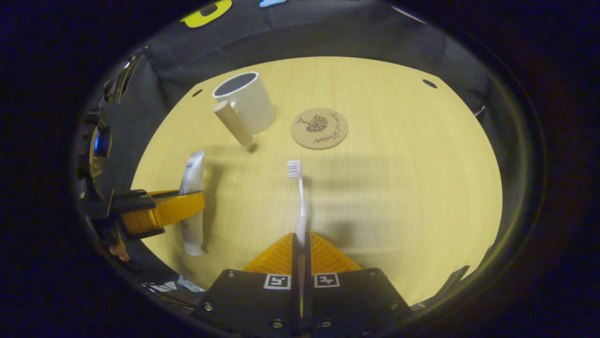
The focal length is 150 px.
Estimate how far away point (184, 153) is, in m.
0.233
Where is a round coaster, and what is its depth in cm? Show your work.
Position in the image: (319, 125)
Edge pixels: (290, 128), (348, 128)
Apparent size = 348 − 290 = 58 px
True size ≈ 8.0 cm
Depth = focal length × true size ÷ apparent size = 150 × 8.0 ÷ 58 = 20.7 cm
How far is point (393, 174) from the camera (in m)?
0.156
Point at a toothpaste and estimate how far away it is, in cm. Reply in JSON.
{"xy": [190, 223], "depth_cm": 12.2}
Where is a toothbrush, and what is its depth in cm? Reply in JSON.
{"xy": [294, 163], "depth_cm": 14.1}
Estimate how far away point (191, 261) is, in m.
0.143
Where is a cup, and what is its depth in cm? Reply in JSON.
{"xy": [242, 90], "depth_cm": 14.1}
